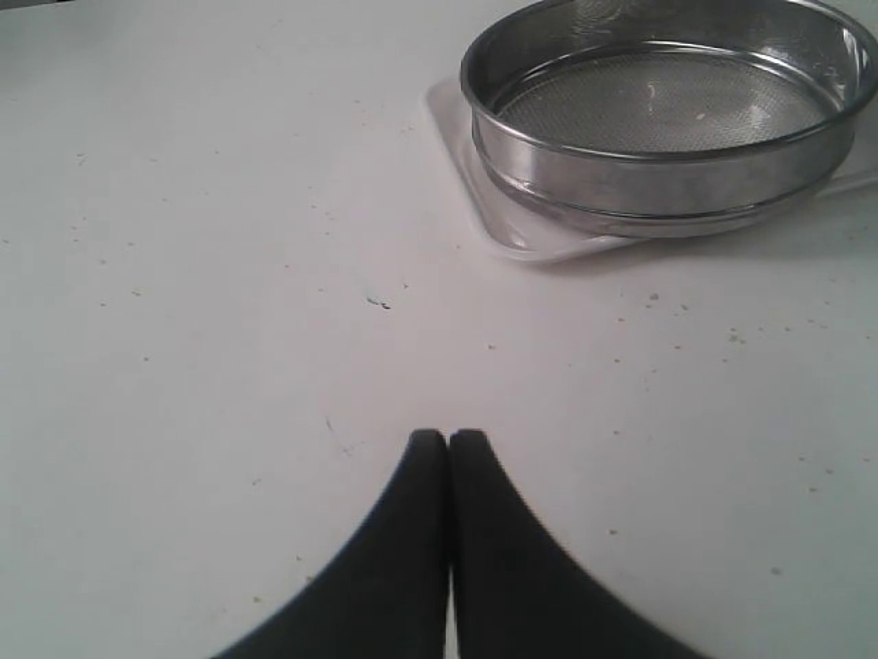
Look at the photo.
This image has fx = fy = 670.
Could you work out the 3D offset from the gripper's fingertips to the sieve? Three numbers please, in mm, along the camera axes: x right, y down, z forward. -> (124, -140, 284)
